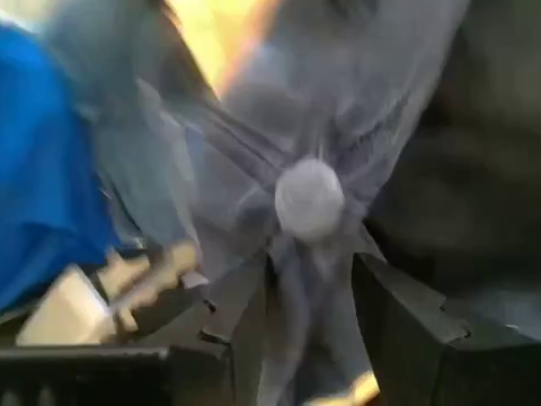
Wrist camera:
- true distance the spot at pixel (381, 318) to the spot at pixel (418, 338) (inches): 0.7
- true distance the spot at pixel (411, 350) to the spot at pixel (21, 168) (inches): 22.7
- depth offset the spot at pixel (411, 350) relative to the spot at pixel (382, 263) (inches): -1.0
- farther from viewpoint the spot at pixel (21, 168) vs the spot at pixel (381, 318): spot at pixel (21, 168)
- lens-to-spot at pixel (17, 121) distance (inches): 19.2
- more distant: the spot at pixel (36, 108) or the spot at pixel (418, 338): spot at pixel (36, 108)
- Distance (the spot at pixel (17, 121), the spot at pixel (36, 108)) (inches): 1.1
